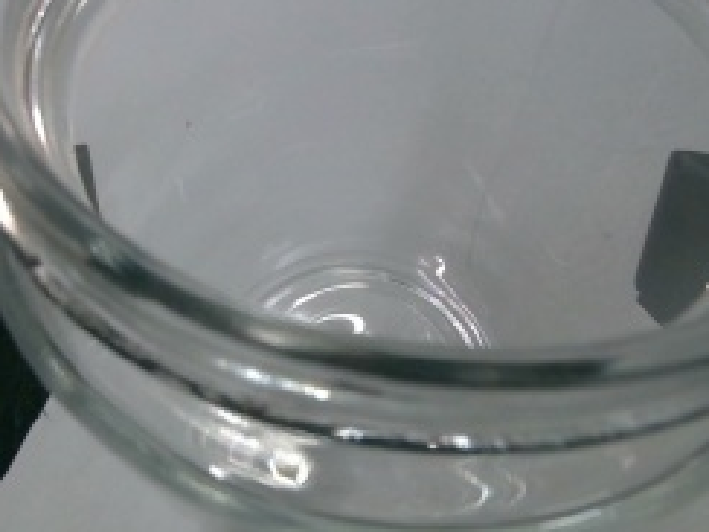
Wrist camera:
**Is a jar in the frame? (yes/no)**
Yes

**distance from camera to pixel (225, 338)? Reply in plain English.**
6.1 centimeters.

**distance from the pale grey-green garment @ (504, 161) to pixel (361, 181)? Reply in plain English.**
This image doesn't seem to have a pale grey-green garment in it.

